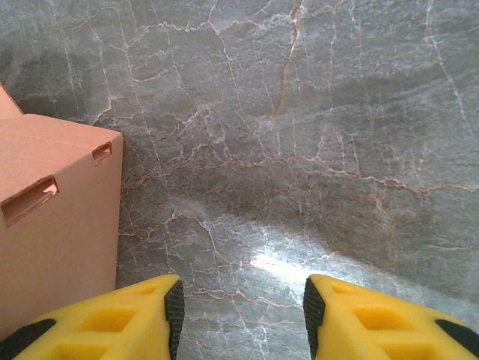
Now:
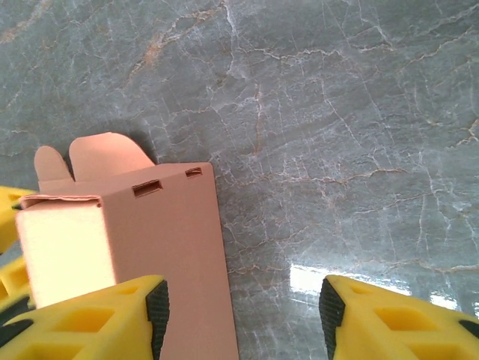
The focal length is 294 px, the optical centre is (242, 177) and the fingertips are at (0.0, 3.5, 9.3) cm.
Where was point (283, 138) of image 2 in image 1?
[328, 98]
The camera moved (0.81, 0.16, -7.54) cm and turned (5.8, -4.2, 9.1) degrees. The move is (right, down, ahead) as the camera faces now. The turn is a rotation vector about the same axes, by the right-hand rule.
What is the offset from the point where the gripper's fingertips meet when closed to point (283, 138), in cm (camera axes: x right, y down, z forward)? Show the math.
In image 1: (328, 98)
Lens distortion: small
Without the rotation = (328, 98) rotated by (-5.8, 4.2, -9.1) degrees = (338, 113)
Parallax in x = 338 - 283 = 55 px
Pixels from centre = 338 - 242 = 96 px
Depth = (focal length × move right - pixels from centre × move ahead) / parallax = (294 × 0.81 - 96 × (-7.54)) / 55 = (238.14 - (-723.84)) / 55 = 961.98 / 55 = 17.5 cm
Right of the camera = (x - centre x) × depth / focal length = (283 - 242) × 17.5 / 294 = 2.4 cm
Down from the camera = (y - centre y) × depth / focal length = (138 - 177) × 17.5 / 294 = -2.3 cm
Offset = (right, down, depth) - fingertips = (2.4, -2.3, 17.5) - (0.0, 3.5, 9.3) = (2.4, -5.8, 8.2) cm
Between the fingers? no
